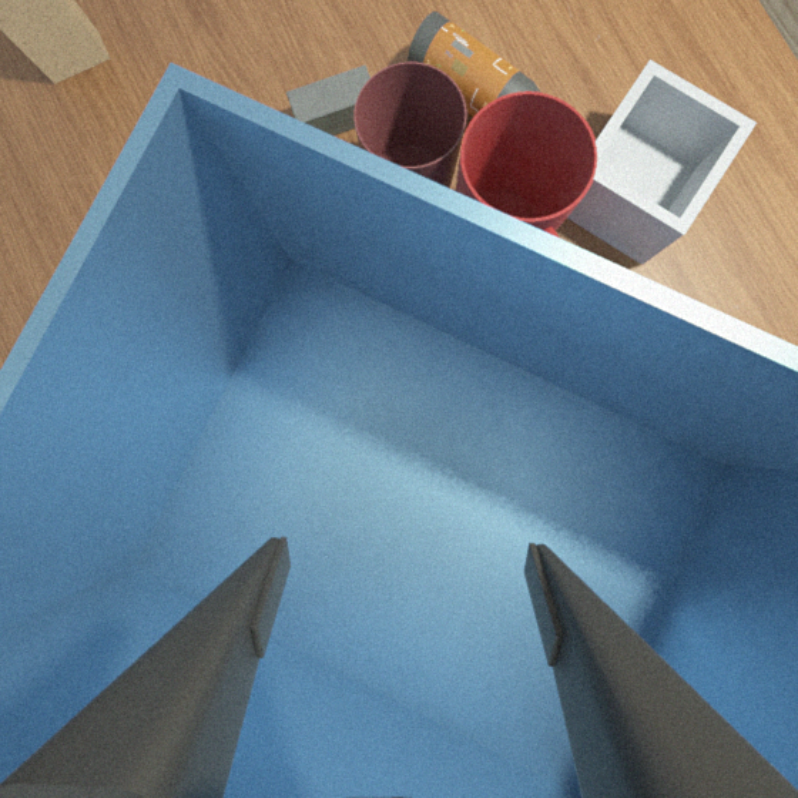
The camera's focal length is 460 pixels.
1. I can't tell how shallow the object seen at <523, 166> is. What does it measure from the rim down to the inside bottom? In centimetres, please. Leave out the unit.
10.0
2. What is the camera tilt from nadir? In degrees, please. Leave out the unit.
5
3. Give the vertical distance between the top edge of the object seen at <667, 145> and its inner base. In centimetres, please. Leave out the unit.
5.0
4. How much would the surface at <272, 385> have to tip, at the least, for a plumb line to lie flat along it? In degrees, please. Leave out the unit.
90
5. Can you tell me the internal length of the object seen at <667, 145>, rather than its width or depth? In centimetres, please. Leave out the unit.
8.3
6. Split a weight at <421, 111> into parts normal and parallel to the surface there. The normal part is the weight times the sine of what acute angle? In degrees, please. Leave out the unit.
2
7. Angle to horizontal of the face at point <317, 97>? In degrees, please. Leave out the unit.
0
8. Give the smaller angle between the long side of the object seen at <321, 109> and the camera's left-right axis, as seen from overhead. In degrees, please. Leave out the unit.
20
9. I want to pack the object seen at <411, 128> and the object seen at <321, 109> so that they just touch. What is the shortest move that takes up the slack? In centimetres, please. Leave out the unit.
2.9
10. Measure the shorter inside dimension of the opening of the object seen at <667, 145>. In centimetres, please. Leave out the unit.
7.2
